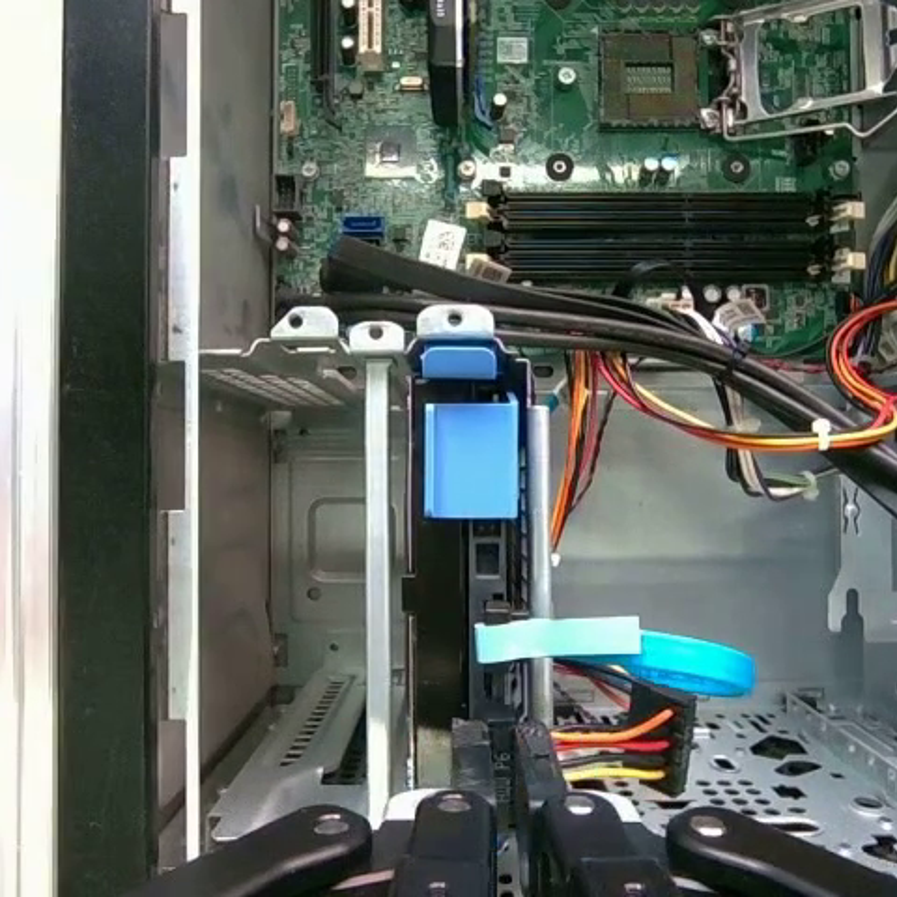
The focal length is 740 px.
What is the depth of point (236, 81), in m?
0.262
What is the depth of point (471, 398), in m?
0.171
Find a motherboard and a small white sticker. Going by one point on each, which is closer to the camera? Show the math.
Motherboard: at (527, 141), depth ~ 31.0 cm
Small white sticker: at (445, 238), depth ~ 24.0 cm
Depths: 24.0 < 31.0
Answer: small white sticker
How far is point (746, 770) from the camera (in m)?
0.254
